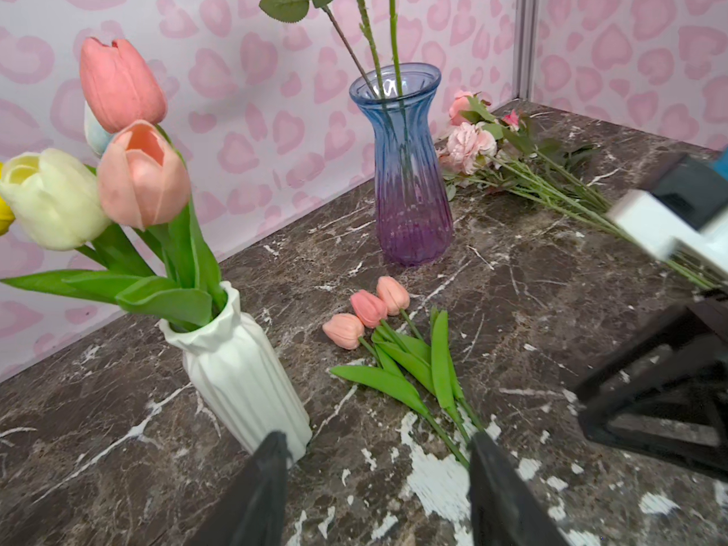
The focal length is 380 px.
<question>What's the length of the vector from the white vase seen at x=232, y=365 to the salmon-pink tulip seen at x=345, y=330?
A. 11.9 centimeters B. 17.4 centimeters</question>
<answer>B</answer>
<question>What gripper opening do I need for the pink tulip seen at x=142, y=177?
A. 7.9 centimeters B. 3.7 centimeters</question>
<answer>B</answer>
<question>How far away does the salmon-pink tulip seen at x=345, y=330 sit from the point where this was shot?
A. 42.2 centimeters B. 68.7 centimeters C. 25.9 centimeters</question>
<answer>A</answer>
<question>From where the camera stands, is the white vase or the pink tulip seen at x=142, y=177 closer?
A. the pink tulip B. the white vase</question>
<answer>A</answer>
